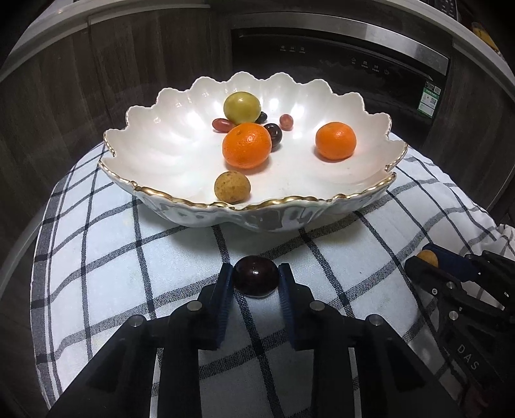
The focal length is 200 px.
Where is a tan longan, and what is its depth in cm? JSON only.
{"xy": [232, 186], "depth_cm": 14.2}
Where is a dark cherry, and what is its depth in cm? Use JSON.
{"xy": [256, 280], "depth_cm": 10.9}
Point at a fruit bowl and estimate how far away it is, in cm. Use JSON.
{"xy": [180, 160], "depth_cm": 19.8}
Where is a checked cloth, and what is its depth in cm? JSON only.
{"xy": [129, 273], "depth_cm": 12.2}
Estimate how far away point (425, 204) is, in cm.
16.4
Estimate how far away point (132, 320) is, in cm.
6.2
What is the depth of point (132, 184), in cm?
9.7
